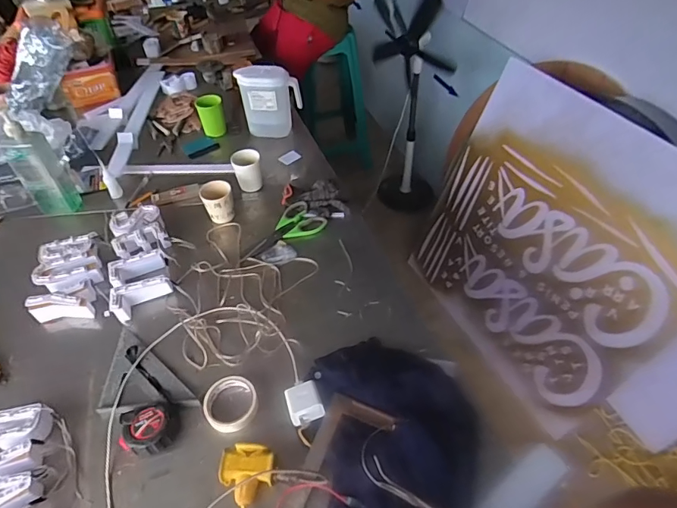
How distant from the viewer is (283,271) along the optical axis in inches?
38.67

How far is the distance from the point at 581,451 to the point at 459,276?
2.331 feet

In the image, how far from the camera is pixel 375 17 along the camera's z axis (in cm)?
193.2

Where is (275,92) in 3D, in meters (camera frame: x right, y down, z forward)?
(-0.182, -0.465, 1.269)

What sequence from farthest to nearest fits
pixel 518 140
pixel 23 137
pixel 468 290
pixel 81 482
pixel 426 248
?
pixel 426 248 > pixel 468 290 > pixel 518 140 > pixel 23 137 > pixel 81 482

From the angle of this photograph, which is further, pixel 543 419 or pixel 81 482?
pixel 543 419

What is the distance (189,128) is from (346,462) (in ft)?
3.731

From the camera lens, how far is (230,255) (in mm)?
1024

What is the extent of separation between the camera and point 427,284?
193.0 centimetres

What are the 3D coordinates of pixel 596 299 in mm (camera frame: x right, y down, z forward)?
(768, 135, 1310)

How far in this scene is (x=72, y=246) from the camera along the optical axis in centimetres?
99.8

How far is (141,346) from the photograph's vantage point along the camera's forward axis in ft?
2.824

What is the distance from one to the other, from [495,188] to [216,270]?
3.525ft

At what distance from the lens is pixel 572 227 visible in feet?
4.409

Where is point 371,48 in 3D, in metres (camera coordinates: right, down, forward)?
(0.156, -0.957, 2.051)

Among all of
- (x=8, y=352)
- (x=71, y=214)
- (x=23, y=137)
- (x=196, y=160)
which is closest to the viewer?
(x=8, y=352)

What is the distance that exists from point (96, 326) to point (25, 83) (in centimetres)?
93.9

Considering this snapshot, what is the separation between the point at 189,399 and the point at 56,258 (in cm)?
48.4

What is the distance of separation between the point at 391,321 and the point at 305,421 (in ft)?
0.889

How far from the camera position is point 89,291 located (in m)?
0.918

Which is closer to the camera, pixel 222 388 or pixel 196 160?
pixel 222 388

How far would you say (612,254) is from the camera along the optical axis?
4.064 ft
